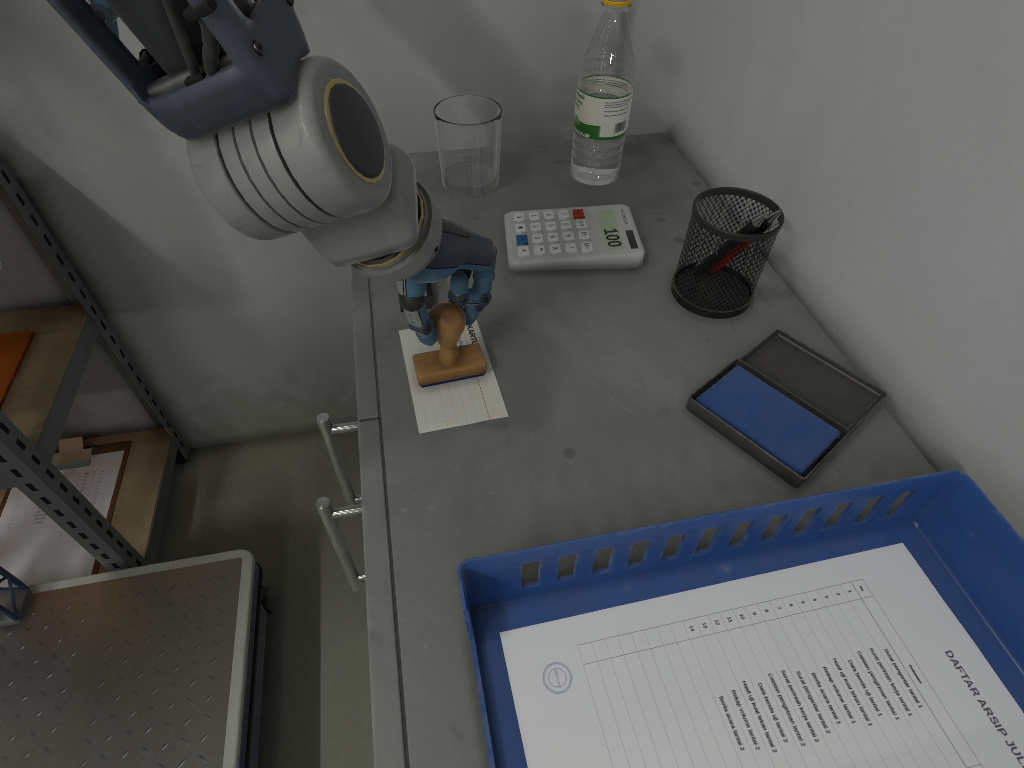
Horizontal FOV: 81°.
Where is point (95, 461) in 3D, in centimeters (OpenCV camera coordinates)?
(-91.6, 17.0, 132.1)

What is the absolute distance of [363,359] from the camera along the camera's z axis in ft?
1.818

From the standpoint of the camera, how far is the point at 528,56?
961mm

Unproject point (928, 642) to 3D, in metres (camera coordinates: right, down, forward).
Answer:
(0.268, 0.166, 0.386)

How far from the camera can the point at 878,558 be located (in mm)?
425

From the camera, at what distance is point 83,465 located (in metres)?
1.312

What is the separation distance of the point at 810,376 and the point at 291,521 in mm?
1152

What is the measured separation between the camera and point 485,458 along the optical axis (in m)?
0.481

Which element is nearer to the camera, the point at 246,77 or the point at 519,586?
the point at 246,77

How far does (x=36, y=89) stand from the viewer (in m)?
0.857

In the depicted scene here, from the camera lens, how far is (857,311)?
21.49 inches

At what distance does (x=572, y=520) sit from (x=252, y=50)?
34.5 centimetres

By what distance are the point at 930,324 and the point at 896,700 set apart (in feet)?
0.913

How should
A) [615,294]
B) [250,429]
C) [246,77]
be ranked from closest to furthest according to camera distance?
[246,77]
[615,294]
[250,429]

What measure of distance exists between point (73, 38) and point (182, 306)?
47.6 cm

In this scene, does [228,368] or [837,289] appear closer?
[837,289]

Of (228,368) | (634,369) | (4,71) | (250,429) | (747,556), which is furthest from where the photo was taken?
(250,429)

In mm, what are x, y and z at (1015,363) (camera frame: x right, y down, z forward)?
(342, -14, 408)

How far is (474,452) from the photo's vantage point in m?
0.484

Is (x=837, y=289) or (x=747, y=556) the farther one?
(x=837, y=289)

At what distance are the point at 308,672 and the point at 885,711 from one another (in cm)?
104.7

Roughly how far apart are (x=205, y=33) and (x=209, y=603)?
1046 mm

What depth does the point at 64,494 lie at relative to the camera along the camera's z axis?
3.102 feet
